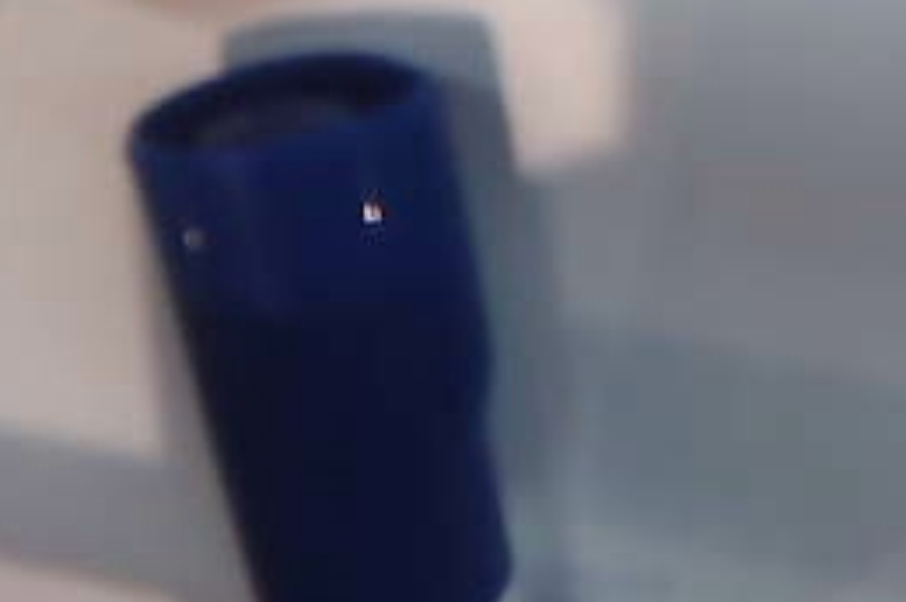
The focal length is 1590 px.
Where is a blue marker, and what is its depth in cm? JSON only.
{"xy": [295, 180], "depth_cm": 7.7}
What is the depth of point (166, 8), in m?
0.090
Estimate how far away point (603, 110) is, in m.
0.086
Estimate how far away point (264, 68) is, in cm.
8.6
